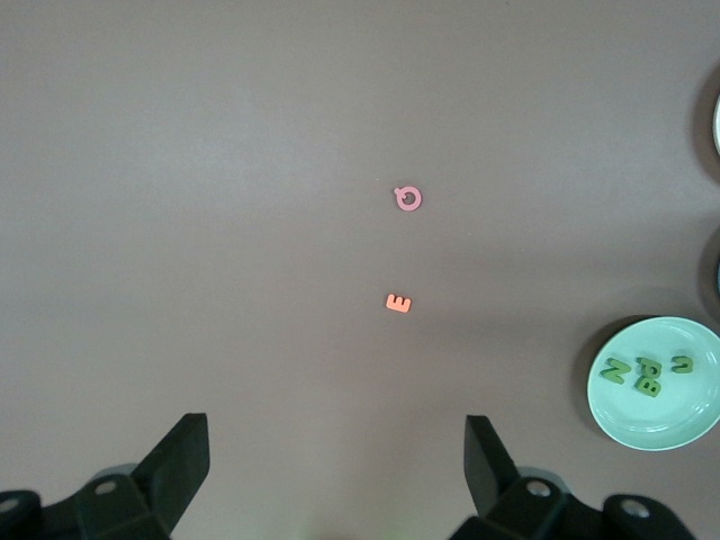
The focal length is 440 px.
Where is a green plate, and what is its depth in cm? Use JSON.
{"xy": [650, 405], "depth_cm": 63.1}
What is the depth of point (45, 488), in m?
0.701
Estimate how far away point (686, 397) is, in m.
0.626
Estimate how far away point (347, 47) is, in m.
0.569
